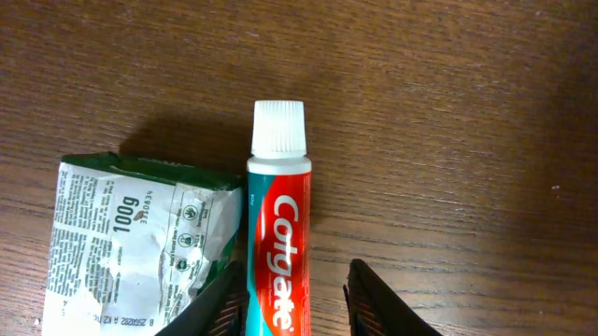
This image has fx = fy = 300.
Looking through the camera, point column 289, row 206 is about 0.09 meters away.
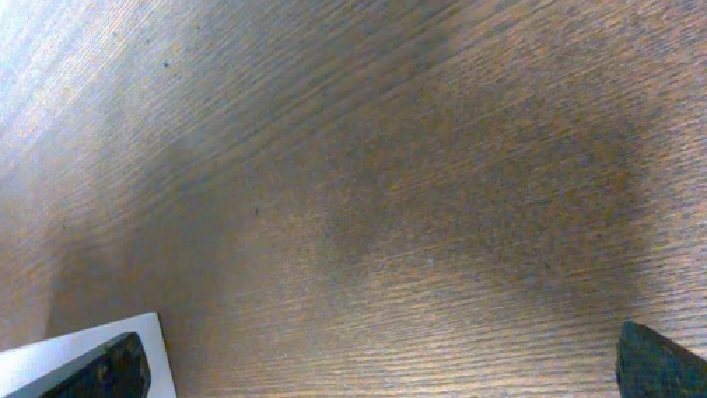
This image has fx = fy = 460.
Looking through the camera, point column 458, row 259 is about 0.15 meters away.
